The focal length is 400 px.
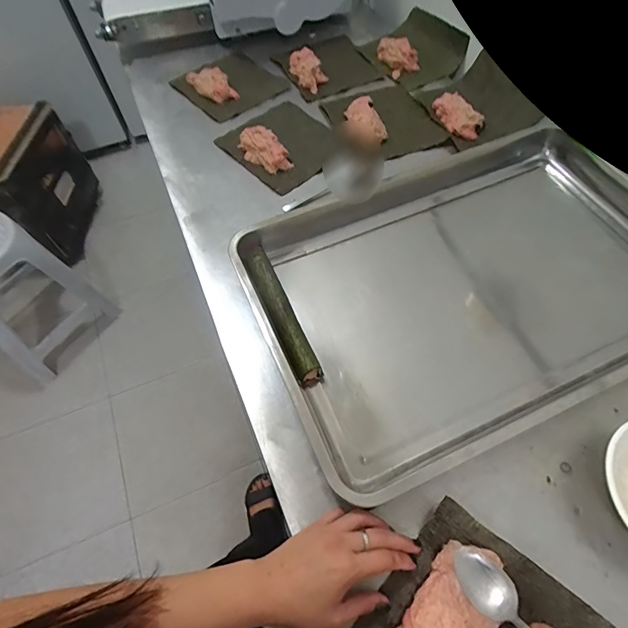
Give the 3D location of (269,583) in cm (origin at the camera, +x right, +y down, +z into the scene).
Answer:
(-3.8, 23.4, 34.8)

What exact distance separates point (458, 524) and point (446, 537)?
0.018 m

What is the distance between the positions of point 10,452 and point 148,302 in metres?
0.614

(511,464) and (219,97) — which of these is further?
(219,97)

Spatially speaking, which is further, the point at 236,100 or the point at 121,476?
the point at 121,476

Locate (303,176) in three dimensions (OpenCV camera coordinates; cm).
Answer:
(-1.7, -23.6, 69.3)

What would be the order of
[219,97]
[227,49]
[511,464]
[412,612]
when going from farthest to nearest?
[227,49] → [219,97] → [511,464] → [412,612]

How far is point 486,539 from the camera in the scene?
0.373m

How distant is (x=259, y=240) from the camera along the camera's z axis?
0.585 meters

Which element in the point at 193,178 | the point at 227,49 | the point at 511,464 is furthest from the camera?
the point at 227,49

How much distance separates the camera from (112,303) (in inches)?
54.63

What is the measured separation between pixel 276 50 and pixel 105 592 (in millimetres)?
954

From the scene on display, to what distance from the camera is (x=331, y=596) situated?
34.3cm

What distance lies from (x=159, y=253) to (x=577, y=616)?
1438 millimetres

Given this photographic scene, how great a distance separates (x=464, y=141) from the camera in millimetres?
738

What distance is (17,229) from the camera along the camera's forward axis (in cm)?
116.0

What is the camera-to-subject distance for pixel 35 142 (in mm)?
1331

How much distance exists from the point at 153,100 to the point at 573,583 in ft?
3.106

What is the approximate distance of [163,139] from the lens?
2.377 ft

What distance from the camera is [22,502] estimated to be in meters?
1.181

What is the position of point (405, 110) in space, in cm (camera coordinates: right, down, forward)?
(17.3, -38.3, 75.8)

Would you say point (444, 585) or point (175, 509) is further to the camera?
point (175, 509)

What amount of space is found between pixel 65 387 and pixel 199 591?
1251 millimetres
